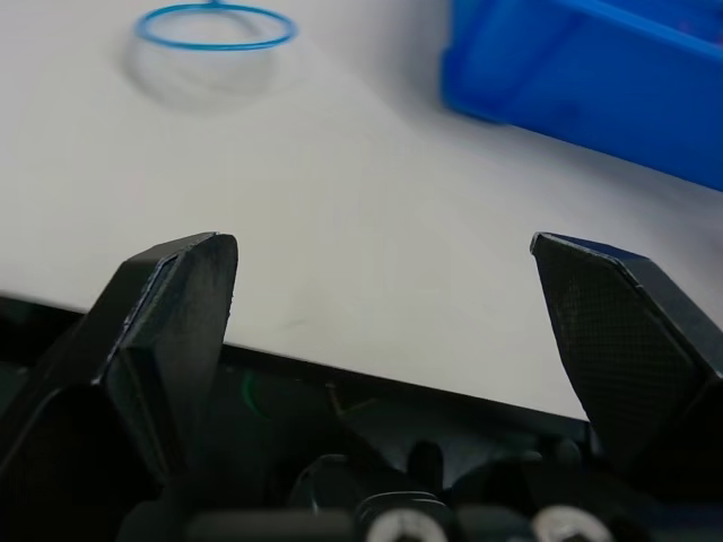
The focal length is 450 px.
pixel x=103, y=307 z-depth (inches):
2.4
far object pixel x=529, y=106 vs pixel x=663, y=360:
pixel x=529, y=106
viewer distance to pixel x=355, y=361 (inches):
7.8
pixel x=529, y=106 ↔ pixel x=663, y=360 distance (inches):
8.8
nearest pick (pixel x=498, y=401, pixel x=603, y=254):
pixel x=603, y=254
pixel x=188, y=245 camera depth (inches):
3.0
